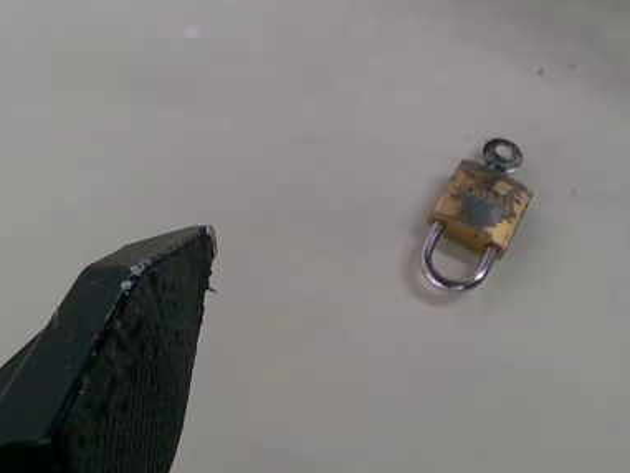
Under 42 centimetres from the camera, the key at x=503, y=154?
[1] No
[2] Yes
Answer: [2]
Guess how far point x=399, y=66 is from the lens.
[1] 68 centimetres
[2] 22 centimetres
[3] 119 centimetres
[4] 38 centimetres
Answer: [2]
What's the range from the camera to point x=157, y=273?
[1] 15 centimetres
[2] 8 centimetres
[3] 56 centimetres
[4] 29 centimetres
Answer: [2]
